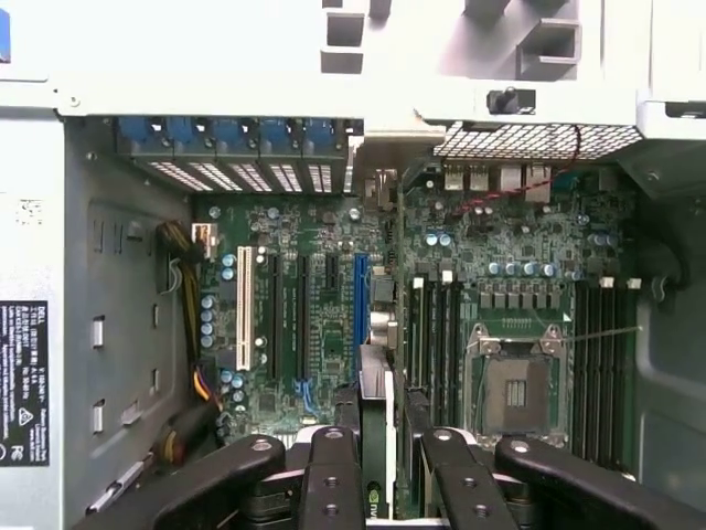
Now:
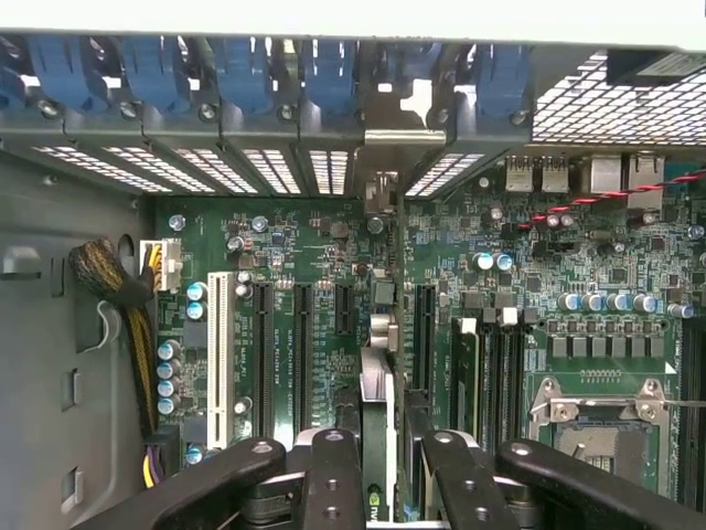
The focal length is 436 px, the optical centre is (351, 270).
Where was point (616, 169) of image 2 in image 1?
[517, 175]
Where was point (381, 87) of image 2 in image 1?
[347, 131]
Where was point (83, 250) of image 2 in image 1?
[165, 225]
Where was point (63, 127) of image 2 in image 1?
[172, 152]
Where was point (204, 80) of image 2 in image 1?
[250, 126]
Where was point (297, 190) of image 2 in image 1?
[299, 189]
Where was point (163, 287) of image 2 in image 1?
[208, 255]
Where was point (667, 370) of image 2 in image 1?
[565, 318]
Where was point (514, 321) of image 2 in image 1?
[450, 280]
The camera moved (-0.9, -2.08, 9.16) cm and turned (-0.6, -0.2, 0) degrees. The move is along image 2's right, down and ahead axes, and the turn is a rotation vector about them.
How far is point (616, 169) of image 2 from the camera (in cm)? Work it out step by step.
Same point in image 1: (517, 175)
Lens distortion: small
With the camera's turn undone = (517, 175) rotated by (0.6, 0.2, 0) degrees = (519, 170)
Disparity in x = 519 − 616 = -97 px
Pixels from centre = 519 − 351 = 168 px
Depth = (focal length × move right − pixels from centre × move ahead) ÷ disparity = (436 × (-0.9) − 168 × 9.16) ÷ (-97) = (-392.4 − 1538.88) ÷ (-97) = -1931.28 ÷ (-97) = 19.9 cm
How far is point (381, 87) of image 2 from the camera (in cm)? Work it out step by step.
Same point in image 1: (347, 131)
Lens distortion: small
With the camera's turn undone = (347, 131) rotated by (0.6, 0.2, 0) degrees = (349, 126)
Disparity in y = 126 − 87 = 39 px
Pixels from centre = 126 − 270 = -144 px
Depth = (focal length × move down − pixels from centre × move ahead) ÷ disparity = (436 × (-2.08) − (-144) × 9.16) ÷ 39 = (-906.88 − (-1319.04)) ÷ 39 = 412.16 ÷ 39 = 10.6 cm
